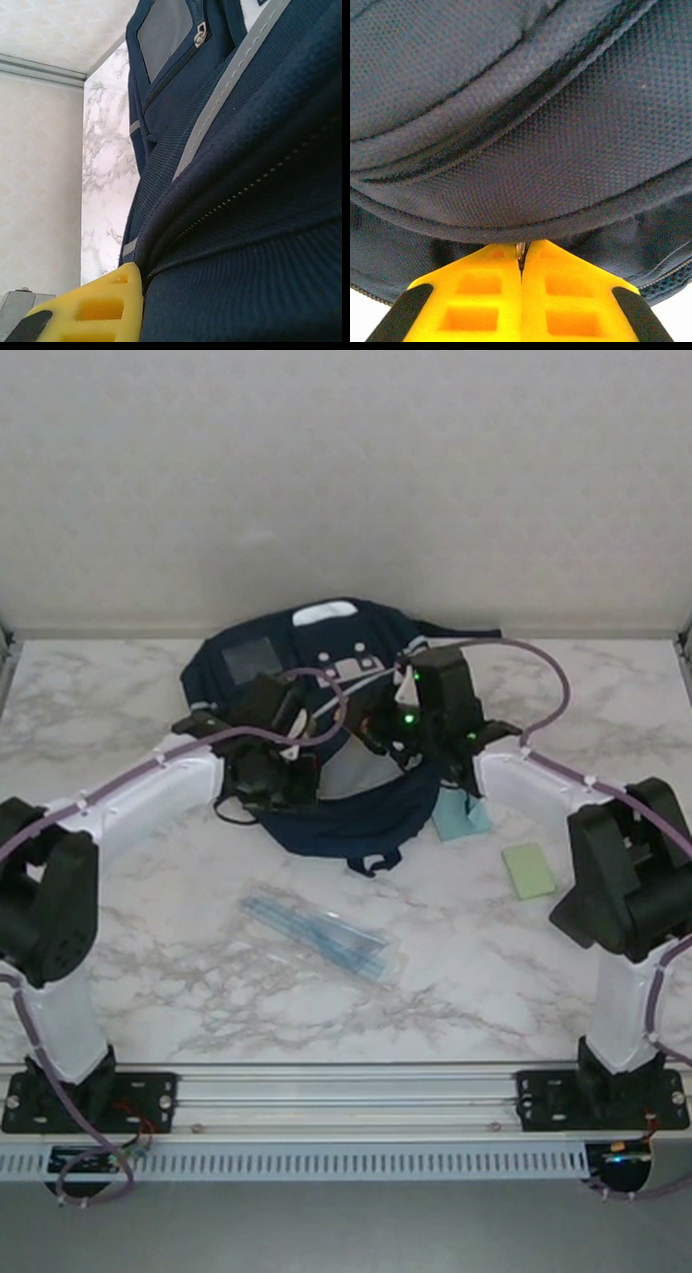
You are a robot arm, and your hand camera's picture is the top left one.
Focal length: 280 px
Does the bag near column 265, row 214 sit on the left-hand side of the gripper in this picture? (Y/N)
N

